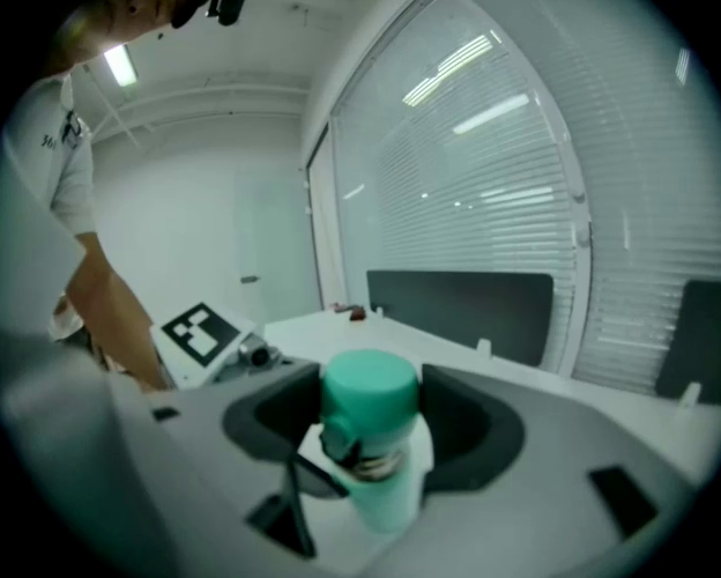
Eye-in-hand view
### Which is at less depth: the lid at (368, 388) or the point at (254, 313)?
The lid at (368, 388) is nearer the lens.

### Need the farther of the point at (262, 156) and the point at (359, 369) from the camera.
the point at (262, 156)

### Which is nearer to us in this shot, the point at (519, 312) or the point at (365, 175)?
The point at (519, 312), it seems.

### Roughly how far is the lid at (368, 388) from the point at (329, 290) in the actual scene?
It comes to 2.09 meters.

### camera to the point at (329, 290) distance pls
2.12 meters.

### In three-dimensional space, how far apart are the point at (365, 175) and the point at (262, 156)?
They're about 1.94 meters apart.

